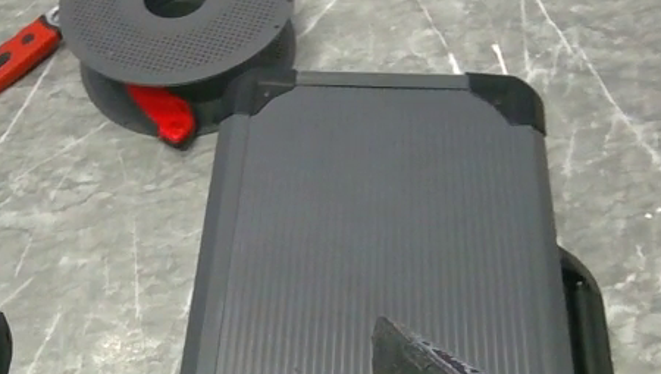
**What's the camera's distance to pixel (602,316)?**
Around 448 millimeters

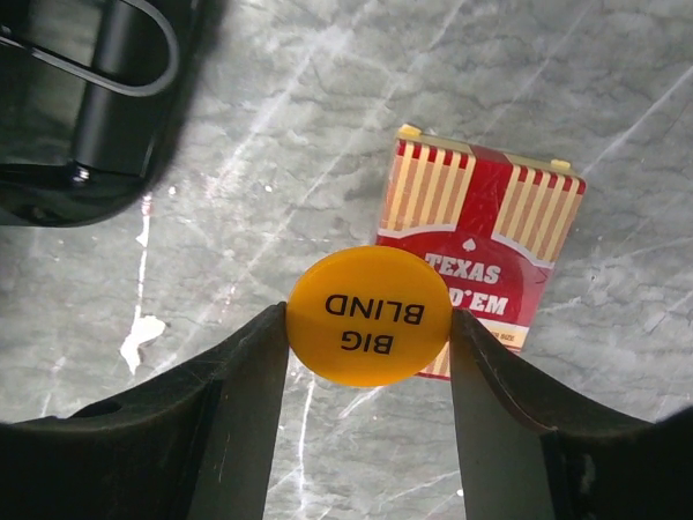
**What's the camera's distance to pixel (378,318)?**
Around 141 millimeters

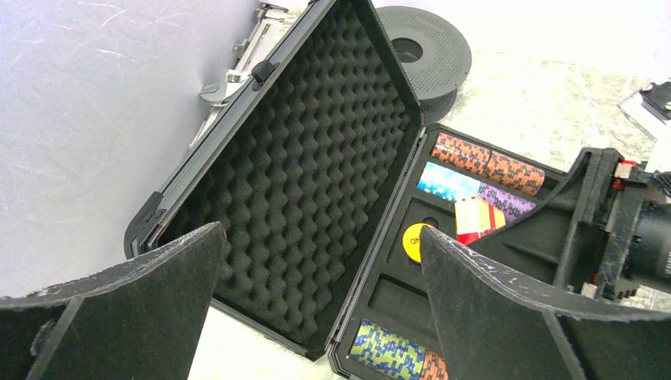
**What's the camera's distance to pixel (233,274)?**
Around 280 millimeters

